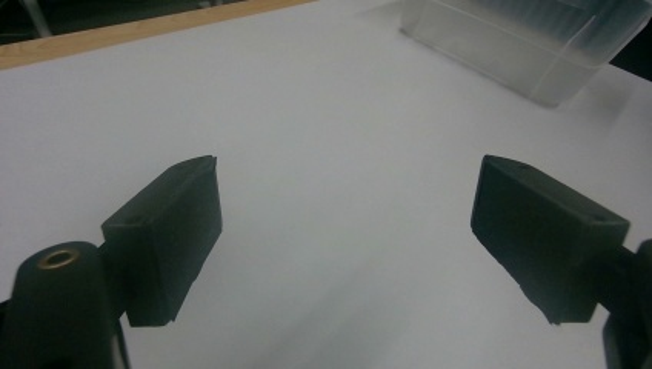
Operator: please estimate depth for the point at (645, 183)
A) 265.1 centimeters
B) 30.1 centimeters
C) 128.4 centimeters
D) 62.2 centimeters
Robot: B
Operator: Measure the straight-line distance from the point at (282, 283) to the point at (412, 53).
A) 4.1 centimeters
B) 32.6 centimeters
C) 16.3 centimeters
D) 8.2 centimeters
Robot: B
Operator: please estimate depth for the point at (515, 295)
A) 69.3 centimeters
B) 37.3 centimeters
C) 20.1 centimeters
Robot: C
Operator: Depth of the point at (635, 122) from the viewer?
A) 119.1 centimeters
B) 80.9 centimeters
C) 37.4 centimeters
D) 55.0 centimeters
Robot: C
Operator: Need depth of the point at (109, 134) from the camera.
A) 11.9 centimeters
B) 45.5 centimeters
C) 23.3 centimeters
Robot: C
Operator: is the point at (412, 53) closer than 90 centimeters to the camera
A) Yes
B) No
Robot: A
